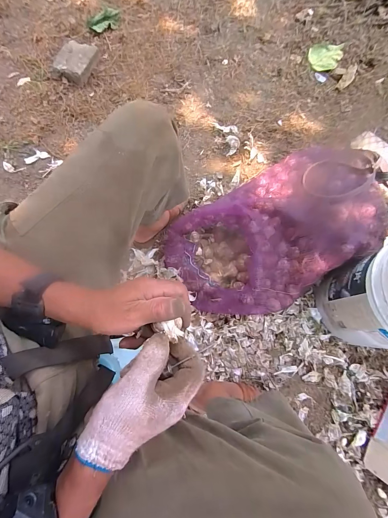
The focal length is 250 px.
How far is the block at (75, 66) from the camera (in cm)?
97.7
